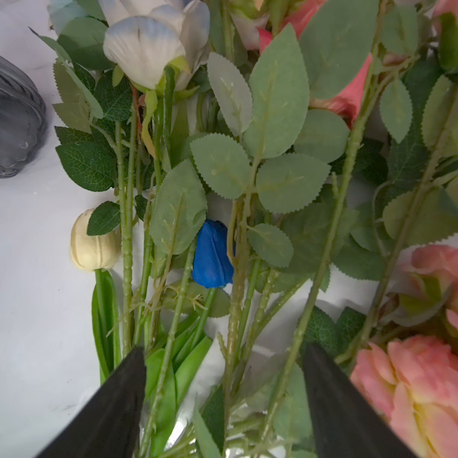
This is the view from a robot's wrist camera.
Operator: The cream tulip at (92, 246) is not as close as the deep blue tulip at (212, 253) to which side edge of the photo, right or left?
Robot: right
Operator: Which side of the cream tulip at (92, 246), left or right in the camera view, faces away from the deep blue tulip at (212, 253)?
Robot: left
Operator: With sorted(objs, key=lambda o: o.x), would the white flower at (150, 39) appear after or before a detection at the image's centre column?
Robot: before
